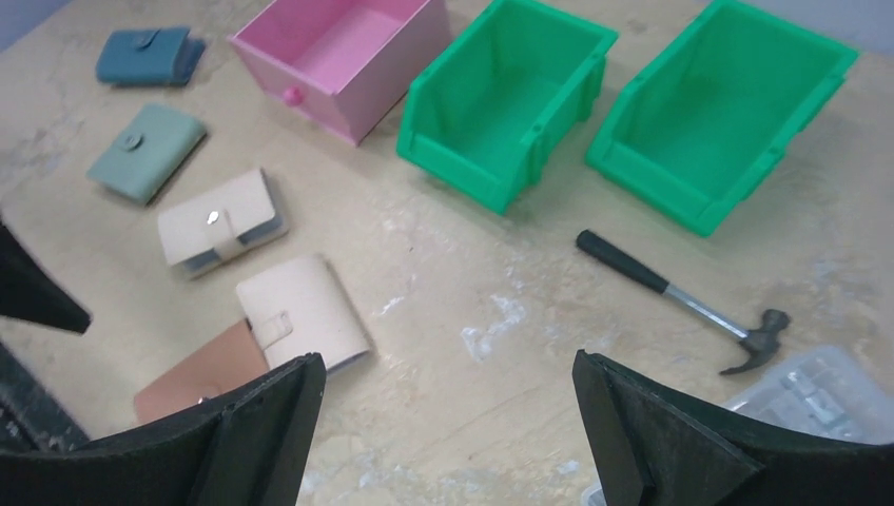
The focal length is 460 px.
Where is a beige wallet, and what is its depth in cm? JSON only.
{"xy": [293, 299], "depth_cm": 37.5}
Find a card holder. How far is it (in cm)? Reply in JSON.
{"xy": [150, 57], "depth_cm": 52.9}
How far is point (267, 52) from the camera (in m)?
0.490
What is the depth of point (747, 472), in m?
0.060
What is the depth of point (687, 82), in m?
0.450
